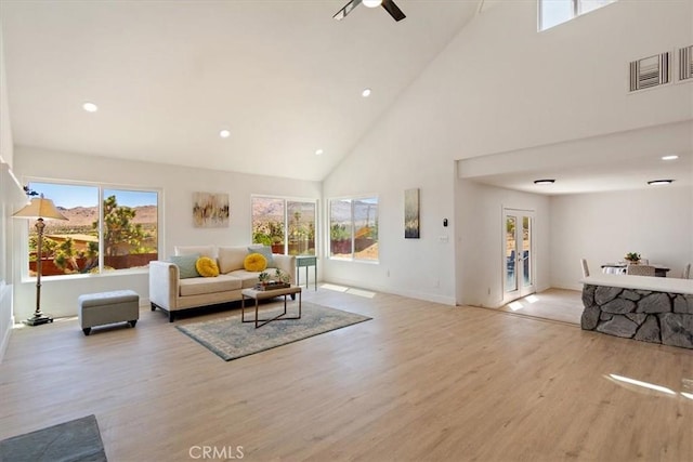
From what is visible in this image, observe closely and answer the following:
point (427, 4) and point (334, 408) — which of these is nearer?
point (334, 408)

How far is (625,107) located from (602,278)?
211 centimetres

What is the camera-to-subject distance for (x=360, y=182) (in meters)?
7.67

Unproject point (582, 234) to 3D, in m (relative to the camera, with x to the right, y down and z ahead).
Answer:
(5.55, 0.08, 8.27)

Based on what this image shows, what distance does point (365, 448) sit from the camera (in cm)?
211

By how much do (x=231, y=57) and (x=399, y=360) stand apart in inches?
167

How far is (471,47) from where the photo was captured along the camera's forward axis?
554 cm

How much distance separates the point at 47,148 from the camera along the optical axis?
17.1 ft

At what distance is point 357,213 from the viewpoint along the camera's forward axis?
7.90 meters

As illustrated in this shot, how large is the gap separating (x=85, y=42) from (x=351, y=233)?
5595mm

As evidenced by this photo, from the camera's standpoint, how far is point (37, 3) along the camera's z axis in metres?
3.36

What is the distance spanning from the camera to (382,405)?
2.62 meters

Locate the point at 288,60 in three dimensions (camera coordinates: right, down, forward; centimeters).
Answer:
(-82, -242, 496)

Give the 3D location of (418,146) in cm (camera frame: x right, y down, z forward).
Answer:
(132, -155, 642)

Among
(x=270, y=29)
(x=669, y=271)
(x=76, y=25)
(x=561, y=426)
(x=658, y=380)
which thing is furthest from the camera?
(x=669, y=271)

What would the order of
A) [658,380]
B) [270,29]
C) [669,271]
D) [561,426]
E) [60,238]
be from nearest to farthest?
[561,426]
[658,380]
[270,29]
[60,238]
[669,271]

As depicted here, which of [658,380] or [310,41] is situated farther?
[310,41]

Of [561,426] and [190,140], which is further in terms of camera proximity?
[190,140]

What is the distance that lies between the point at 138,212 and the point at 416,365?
535 centimetres

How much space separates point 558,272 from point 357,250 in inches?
204

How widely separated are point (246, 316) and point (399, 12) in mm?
4336

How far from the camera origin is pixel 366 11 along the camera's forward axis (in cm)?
463

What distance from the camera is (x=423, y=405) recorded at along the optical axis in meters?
2.62
